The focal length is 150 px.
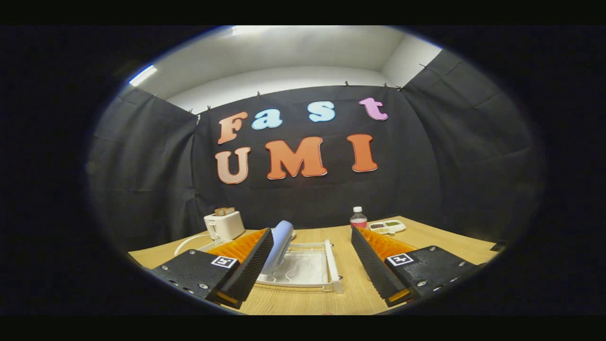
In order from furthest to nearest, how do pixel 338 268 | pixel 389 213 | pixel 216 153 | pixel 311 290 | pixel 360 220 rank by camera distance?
1. pixel 216 153
2. pixel 389 213
3. pixel 360 220
4. pixel 338 268
5. pixel 311 290

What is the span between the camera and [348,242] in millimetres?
533

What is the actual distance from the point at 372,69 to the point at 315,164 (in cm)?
154.5

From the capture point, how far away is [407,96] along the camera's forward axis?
2.909 feet

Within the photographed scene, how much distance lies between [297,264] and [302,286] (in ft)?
0.45

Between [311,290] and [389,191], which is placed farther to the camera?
[389,191]

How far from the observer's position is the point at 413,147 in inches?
32.65

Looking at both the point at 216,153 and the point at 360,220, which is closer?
the point at 360,220

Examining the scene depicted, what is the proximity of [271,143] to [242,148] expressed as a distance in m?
0.20

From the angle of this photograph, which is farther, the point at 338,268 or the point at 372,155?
the point at 372,155

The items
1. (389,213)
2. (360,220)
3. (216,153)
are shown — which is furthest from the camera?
(216,153)

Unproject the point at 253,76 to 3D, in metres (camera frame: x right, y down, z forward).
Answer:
(-0.543, -1.183, 1.194)

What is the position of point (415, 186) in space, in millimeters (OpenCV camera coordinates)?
(684, 69, 802)

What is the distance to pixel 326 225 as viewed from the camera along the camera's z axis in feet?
2.73

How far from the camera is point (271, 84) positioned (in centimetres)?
116.1

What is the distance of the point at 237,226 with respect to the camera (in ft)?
2.33

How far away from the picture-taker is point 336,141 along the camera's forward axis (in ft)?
2.88

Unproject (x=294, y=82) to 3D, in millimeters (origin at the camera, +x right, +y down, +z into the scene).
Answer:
(-112, -980, 1161)

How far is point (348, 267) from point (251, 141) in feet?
3.04

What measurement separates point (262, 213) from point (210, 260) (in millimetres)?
857

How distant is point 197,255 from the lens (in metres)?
0.07

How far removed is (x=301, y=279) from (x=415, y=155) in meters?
1.00

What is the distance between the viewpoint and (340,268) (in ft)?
1.18
